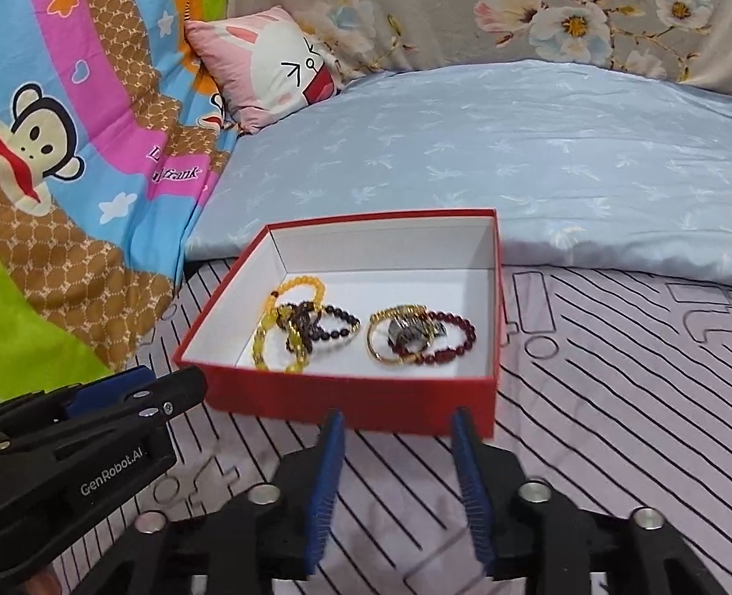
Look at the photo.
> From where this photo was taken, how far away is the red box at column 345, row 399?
approx. 23.1cm
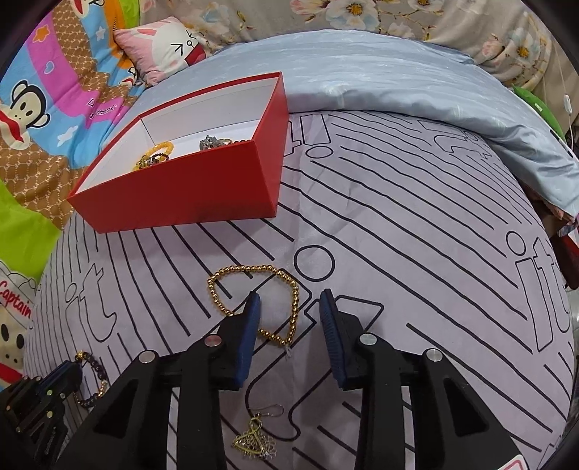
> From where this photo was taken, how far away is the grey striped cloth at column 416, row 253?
approx. 13.1cm
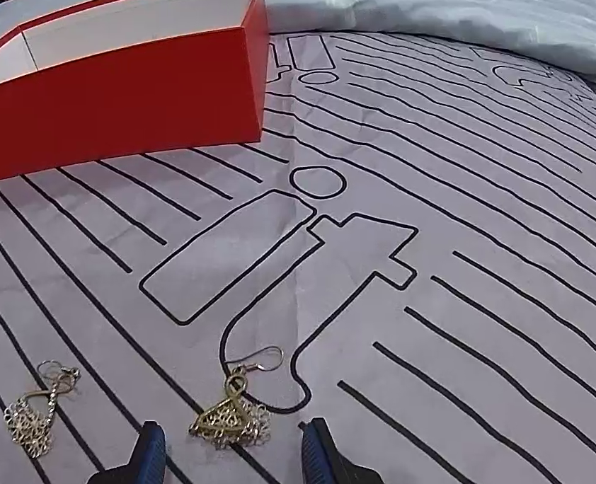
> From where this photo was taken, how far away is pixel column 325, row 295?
approx. 15.8cm
